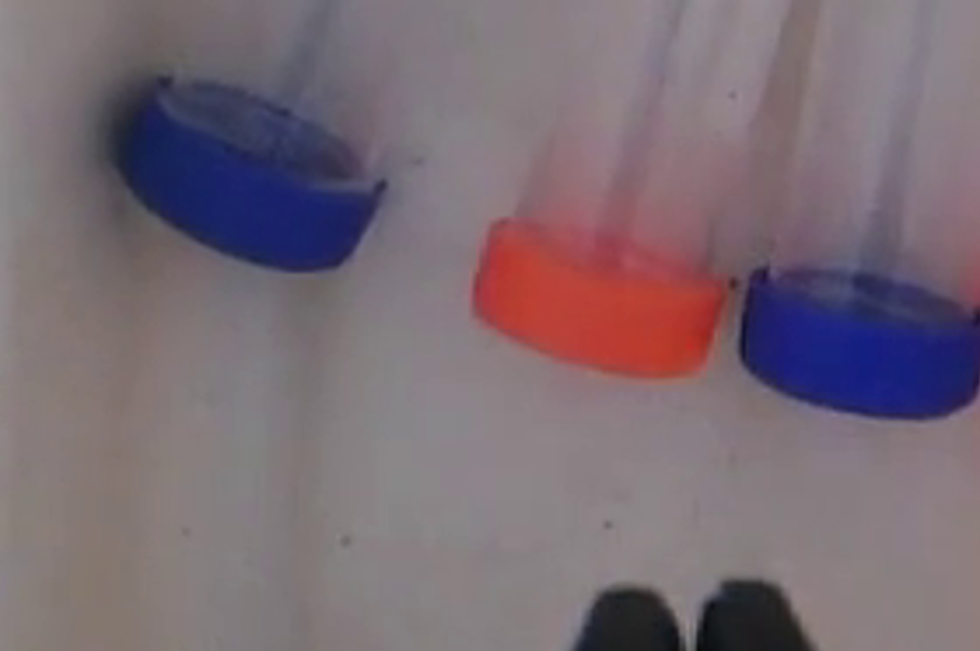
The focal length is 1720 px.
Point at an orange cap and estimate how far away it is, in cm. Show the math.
Location: (624, 313)
Edges: (479, 272), (712, 336)
Size in the image = √((712 - 479)² + (336 - 272)²) = 242 px
True size ≈ 3.3 cm
Distance from the camera = focal length × true size / size in the image = 1720 × 3.3 / 242 = 23.5 cm
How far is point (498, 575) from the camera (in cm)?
26.8
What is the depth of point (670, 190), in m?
0.253
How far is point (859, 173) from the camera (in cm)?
25.2
